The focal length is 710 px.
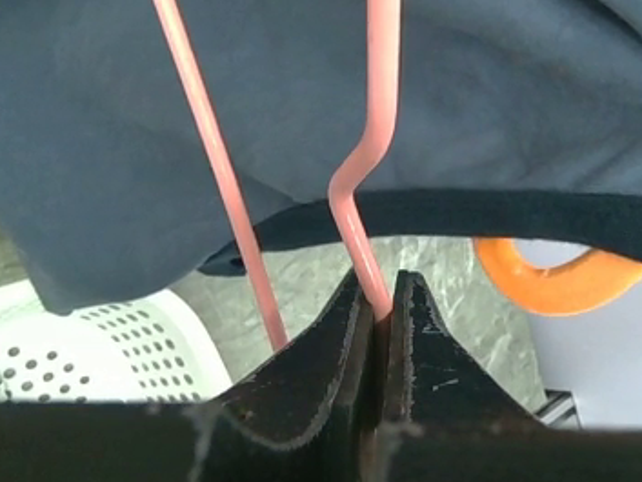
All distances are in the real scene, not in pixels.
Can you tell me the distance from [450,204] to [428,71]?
33mm

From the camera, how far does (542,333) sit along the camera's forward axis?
0.743 metres

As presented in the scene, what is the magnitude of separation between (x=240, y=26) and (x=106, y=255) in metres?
0.105

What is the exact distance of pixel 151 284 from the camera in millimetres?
266

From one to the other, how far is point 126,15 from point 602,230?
0.631ft

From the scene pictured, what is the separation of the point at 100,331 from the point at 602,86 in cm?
37.9

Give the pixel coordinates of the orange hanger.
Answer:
(561, 279)

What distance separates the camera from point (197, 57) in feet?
0.763

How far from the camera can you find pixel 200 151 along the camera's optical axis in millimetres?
237

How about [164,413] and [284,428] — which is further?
[284,428]

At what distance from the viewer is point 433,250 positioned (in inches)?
25.50

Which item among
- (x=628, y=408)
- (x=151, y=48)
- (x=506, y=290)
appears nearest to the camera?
(x=506, y=290)

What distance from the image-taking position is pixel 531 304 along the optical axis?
0.580ft

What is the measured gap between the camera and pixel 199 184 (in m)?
0.243

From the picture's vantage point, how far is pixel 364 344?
0.102 meters

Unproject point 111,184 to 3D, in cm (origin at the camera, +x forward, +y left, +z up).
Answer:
(27.4, 7.6, 2.1)

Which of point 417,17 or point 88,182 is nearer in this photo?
point 417,17

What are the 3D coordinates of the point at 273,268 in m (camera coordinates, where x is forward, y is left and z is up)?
(0.549, 0.034, -0.020)
